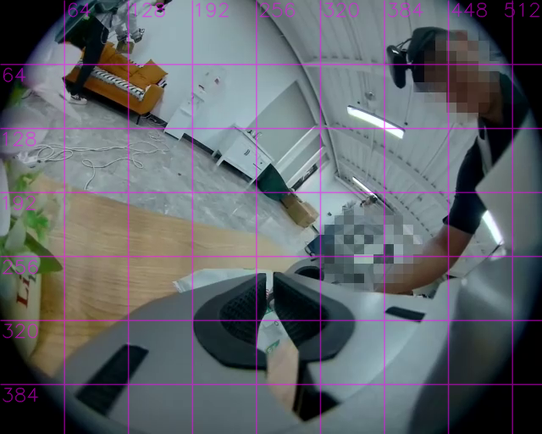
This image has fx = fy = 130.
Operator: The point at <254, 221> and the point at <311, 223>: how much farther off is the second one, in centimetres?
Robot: 233 centimeters
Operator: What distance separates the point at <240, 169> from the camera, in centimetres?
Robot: 247 centimeters
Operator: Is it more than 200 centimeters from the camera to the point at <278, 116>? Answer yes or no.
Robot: Yes
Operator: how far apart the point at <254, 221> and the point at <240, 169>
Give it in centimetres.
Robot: 136 centimeters
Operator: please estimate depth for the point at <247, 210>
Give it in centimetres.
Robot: 173 centimeters
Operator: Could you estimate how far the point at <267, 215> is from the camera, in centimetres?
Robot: 217 centimeters
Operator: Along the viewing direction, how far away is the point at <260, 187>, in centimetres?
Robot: 329 centimeters
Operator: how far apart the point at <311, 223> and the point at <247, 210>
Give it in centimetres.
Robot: 279 centimeters
